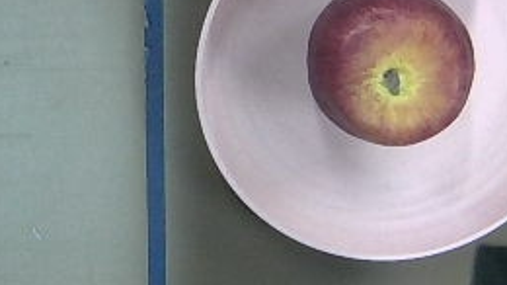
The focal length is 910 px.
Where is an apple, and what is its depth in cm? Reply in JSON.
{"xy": [389, 47], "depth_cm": 40.6}
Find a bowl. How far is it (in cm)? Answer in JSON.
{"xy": [353, 198], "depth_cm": 49.1}
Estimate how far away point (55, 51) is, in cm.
48.2
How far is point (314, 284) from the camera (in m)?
0.51
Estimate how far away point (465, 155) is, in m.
0.49
